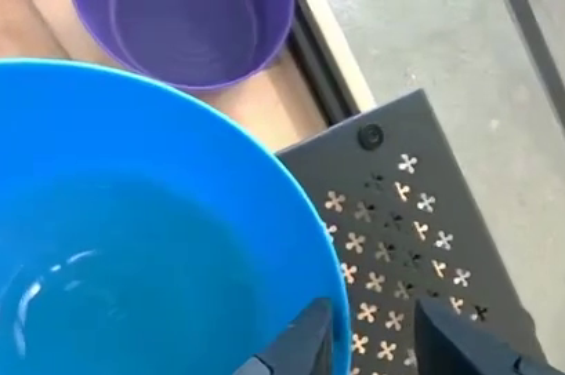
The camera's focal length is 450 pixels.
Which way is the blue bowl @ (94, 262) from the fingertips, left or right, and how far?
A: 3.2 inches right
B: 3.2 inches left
B
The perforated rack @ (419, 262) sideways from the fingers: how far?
0.7 inches right
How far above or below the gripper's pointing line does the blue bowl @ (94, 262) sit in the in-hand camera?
0.2 inches up
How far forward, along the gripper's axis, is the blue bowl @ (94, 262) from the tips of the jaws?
1.0 inches
